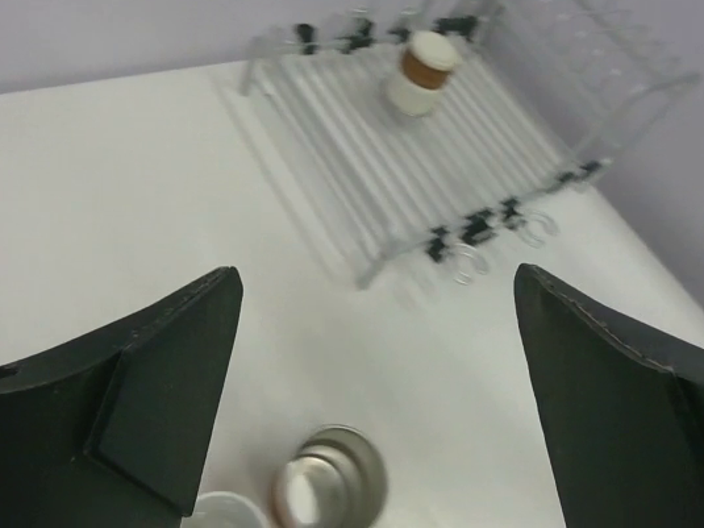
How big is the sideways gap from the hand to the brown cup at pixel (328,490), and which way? left: 3.8 cm
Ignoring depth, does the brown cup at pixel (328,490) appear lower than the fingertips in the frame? yes
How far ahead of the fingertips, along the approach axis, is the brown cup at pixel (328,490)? approximately 1.6 cm
